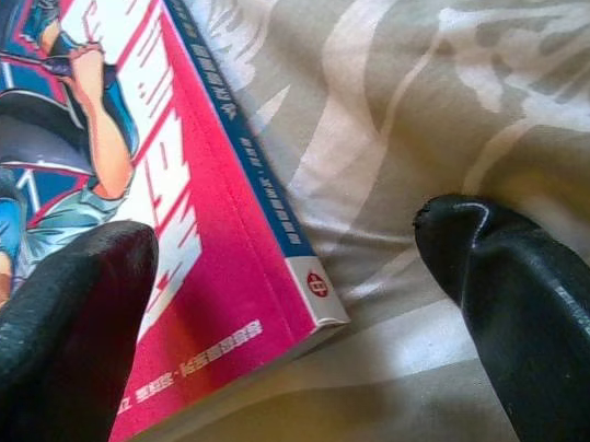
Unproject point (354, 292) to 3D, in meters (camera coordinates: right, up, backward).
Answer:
(0.014, -0.017, -0.107)

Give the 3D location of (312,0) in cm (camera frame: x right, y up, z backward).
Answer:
(0.4, 5.4, -10.8)

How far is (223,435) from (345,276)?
5.6 cm

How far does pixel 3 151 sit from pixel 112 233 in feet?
0.36

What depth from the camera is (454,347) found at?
95mm

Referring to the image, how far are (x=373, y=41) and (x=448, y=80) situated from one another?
0.02m

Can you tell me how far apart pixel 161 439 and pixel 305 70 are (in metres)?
0.11

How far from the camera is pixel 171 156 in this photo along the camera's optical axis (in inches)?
4.78

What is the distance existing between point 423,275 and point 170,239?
6.5cm

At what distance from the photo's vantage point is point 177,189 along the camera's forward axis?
0.386ft

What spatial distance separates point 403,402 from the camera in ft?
0.32

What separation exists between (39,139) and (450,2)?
0.14 meters

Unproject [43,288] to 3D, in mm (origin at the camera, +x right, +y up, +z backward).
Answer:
(-36, -10, -62)

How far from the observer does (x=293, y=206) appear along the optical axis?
111 millimetres

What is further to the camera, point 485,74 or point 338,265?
point 338,265

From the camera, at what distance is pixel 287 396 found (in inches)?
4.32

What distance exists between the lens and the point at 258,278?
0.10 meters

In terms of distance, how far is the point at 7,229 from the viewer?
15.1cm

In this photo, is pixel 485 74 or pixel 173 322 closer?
pixel 485 74

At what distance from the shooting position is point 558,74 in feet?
0.26
